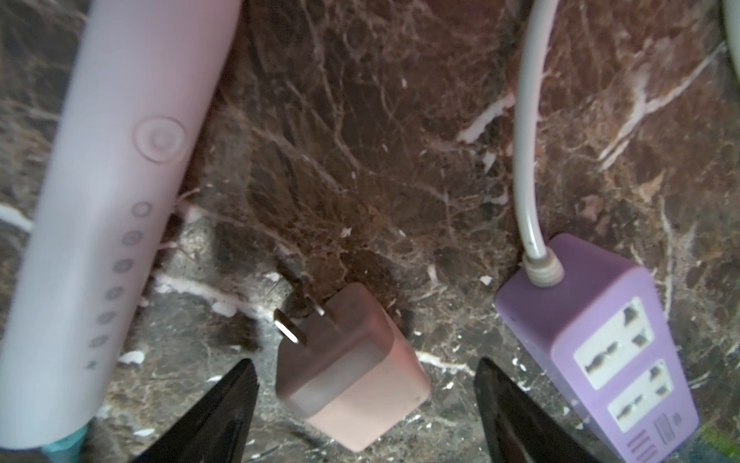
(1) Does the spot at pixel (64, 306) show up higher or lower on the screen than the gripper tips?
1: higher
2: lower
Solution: 1: higher
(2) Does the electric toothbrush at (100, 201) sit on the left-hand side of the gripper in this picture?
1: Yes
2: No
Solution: 1: Yes
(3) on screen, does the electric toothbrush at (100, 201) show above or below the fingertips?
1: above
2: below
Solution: 1: above
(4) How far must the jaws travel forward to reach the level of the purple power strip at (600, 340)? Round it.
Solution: 1 cm
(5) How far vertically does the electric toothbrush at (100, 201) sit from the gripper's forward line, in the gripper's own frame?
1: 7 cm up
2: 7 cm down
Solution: 1: 7 cm up
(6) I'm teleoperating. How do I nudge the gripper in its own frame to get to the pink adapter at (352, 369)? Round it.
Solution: 0 cm left, then 1 cm up, then 1 cm back
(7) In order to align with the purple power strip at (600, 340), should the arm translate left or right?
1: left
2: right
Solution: 2: right
